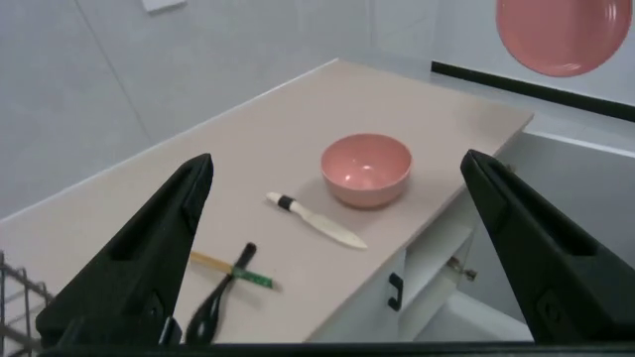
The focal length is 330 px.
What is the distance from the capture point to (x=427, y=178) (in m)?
0.57

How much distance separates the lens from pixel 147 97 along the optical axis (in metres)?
0.73

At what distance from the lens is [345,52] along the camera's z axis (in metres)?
1.10

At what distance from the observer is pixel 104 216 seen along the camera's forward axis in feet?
2.02

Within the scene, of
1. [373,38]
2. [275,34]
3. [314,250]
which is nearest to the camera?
[314,250]

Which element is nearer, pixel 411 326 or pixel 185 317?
pixel 185 317

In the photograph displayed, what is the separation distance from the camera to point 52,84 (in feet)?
1.98

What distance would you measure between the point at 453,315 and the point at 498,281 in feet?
0.84

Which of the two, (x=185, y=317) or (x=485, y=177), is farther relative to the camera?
(x=185, y=317)

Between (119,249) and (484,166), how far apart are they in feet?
0.39

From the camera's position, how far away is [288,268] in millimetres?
465

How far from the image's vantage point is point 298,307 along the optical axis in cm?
41.6

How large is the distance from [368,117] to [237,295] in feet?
1.64

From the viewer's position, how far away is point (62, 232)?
0.60 m

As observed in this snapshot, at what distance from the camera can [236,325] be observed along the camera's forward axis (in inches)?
16.06

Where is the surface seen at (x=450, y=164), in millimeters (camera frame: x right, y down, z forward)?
(246, -34, 597)

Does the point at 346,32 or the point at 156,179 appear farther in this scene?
the point at 346,32

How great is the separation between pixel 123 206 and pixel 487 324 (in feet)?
3.79

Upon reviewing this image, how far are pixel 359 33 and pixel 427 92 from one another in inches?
16.31

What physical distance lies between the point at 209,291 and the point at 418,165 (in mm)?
414

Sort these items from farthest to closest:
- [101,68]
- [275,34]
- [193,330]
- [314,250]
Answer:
[275,34] → [101,68] → [314,250] → [193,330]

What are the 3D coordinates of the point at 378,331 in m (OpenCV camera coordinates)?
(0.119, 0.288, 0.625)

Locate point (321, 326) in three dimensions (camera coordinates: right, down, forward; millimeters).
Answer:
(6, 176, 395)
